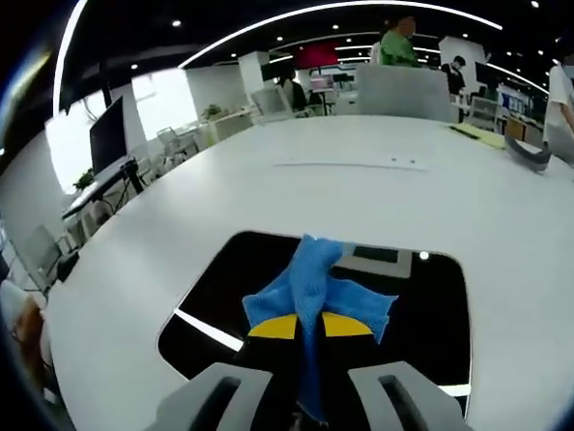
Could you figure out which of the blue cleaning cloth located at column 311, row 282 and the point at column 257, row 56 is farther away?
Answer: The point at column 257, row 56.
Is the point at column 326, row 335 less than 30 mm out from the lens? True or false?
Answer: False.
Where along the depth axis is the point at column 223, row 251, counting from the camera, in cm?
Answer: 20.4 cm.
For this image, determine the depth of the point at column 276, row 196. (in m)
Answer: 0.289 m.
